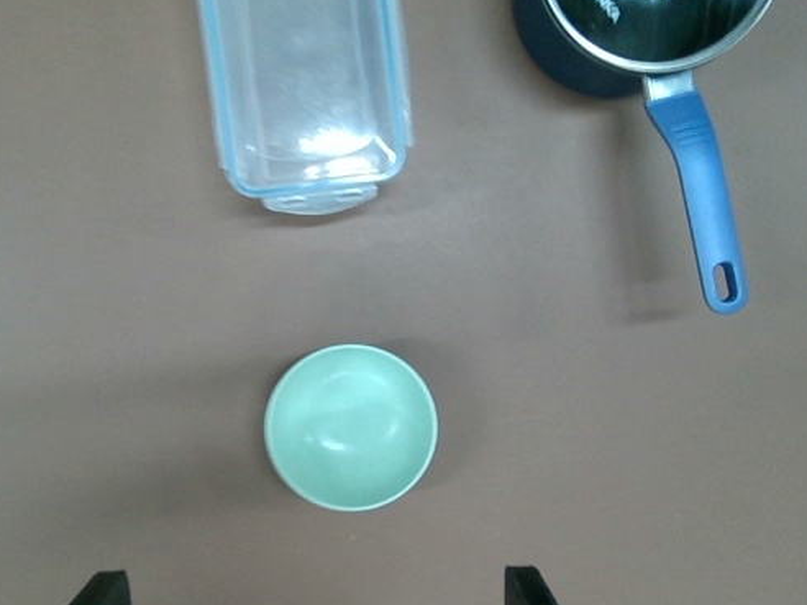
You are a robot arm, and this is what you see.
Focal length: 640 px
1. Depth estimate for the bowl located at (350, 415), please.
21.5 inches
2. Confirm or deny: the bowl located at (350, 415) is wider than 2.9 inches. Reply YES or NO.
YES
